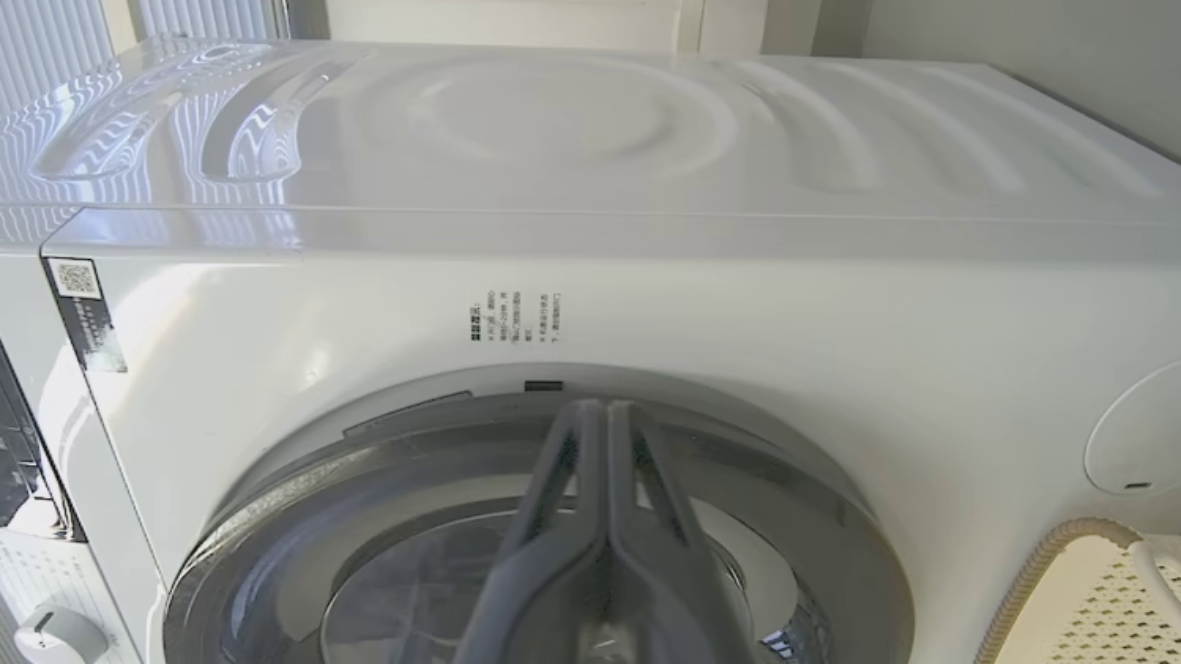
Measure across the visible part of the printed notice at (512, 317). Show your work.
Real size ≈ 4.7 cm
Edges: (469, 317), (565, 317)
Size in the image = 565 - 469 = 96 px
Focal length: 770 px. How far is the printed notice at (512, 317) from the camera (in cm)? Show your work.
Distance = focal length · real size / size in the image = 770 · 4.7 / 96 = 37.7 cm
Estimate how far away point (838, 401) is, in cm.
41.2
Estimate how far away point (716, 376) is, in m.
0.400
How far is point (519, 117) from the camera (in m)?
0.523
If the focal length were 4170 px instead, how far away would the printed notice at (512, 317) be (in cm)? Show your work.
Distance = focal length · real size / size in the image = 4170 · 4.7 / 96 = 204.2 cm
